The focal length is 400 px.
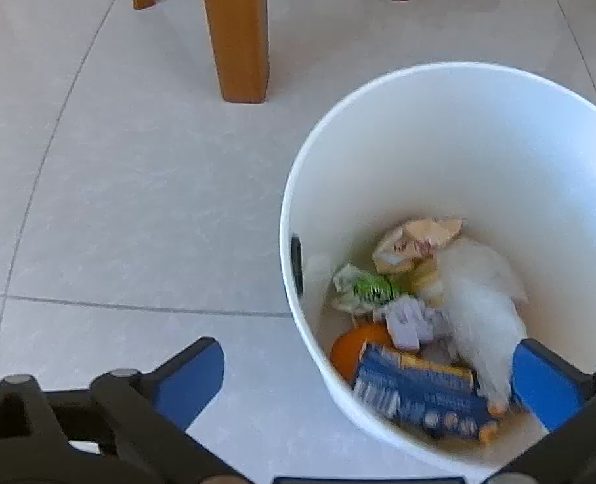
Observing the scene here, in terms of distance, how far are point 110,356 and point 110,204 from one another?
19.0cm

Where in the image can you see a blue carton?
[421,395]

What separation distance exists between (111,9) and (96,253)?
502 millimetres

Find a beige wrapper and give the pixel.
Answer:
(417, 238)

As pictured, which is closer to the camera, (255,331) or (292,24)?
(255,331)

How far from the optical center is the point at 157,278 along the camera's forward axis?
441 millimetres

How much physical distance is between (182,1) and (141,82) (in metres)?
0.20

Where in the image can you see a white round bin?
[539, 156]

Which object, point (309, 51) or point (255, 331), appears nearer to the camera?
point (255, 331)

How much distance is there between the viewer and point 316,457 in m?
0.34

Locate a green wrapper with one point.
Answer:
(368,290)

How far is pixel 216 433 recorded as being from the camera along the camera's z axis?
0.35 metres

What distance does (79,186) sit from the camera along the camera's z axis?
1.595ft

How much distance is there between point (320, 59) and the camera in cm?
54.1

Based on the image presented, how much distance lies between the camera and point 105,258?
45.3cm

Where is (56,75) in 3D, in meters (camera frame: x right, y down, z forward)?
(-0.437, -0.274, 0.559)

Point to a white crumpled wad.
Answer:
(483, 307)

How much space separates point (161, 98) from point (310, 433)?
18.71 inches

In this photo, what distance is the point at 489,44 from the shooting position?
0.52m

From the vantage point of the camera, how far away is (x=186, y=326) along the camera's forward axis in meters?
0.41

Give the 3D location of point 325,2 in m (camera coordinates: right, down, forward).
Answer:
(0.029, -0.398, 0.584)
